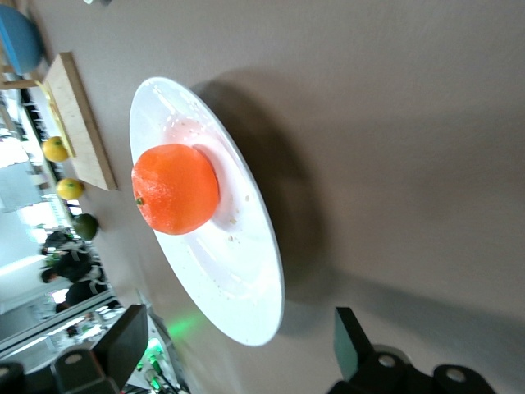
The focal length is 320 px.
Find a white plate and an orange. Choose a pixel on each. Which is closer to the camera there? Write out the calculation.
White plate: at (225, 262), depth: about 28.9 cm
Orange: at (175, 188), depth: about 22.5 cm
Comparison: 22.5 < 28.9
Closer: orange
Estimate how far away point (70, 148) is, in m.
0.716
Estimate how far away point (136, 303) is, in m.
0.871
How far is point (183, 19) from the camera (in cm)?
22.3
